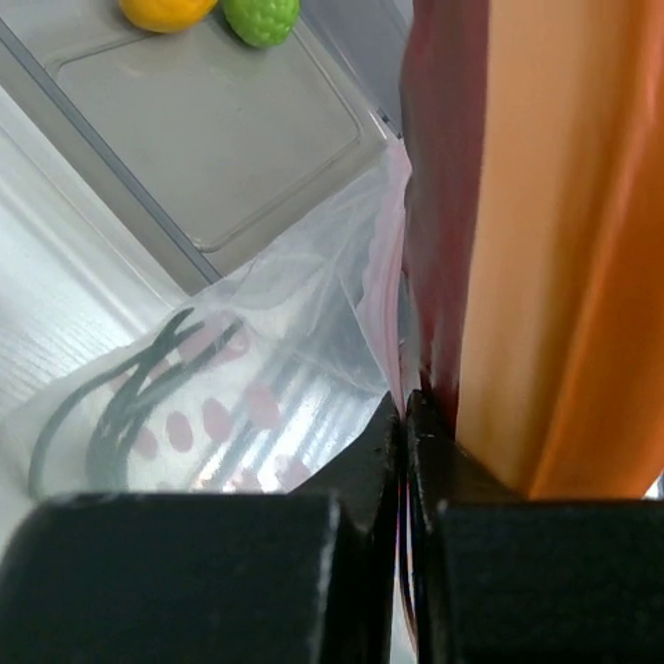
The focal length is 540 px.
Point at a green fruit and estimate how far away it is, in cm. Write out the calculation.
Position in the image: (260, 21)
Endpoints: (228, 23), (293, 23)
Size in pixels = 293 - 228 = 65 px
Physical size: about 6.4 cm
Depth = focal length * physical size / size in pixels = 540 * 6.4 / 65 = 53.2 cm
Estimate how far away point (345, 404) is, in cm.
52.4
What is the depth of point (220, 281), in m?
0.468
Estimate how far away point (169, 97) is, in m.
0.482
